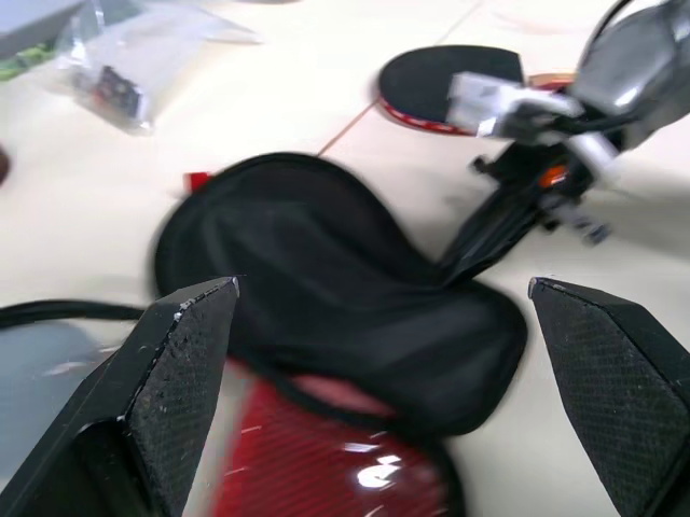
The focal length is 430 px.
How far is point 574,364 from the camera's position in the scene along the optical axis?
8.4 centimetres

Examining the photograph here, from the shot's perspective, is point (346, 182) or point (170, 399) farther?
point (346, 182)

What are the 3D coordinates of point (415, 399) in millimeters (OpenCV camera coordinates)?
(39, 76, 232)

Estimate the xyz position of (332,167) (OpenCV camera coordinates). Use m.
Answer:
(-0.010, -0.076, 0.345)

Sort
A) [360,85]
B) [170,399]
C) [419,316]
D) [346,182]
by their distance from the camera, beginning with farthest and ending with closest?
[360,85] > [346,182] > [419,316] > [170,399]

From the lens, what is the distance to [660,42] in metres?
0.21

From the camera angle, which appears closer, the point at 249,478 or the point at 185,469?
the point at 185,469

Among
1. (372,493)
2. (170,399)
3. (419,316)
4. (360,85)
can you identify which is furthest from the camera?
(360,85)

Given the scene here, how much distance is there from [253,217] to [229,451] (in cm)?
16.5

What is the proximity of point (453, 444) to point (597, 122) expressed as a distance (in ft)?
0.60

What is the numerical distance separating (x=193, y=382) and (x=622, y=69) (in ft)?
0.83

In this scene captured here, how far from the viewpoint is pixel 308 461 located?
8.45 inches

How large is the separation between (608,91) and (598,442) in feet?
0.69

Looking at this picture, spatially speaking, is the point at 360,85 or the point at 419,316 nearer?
the point at 419,316

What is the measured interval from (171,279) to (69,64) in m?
0.32

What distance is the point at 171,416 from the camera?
0.07 metres

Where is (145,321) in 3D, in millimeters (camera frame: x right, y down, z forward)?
(-34, 10, 73)

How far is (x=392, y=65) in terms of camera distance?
0.45 m

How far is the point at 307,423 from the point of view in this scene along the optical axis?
0.22 meters

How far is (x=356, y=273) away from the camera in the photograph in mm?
287

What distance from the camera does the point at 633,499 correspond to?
66mm

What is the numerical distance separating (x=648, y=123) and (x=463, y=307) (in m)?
0.14

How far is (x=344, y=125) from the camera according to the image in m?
0.40
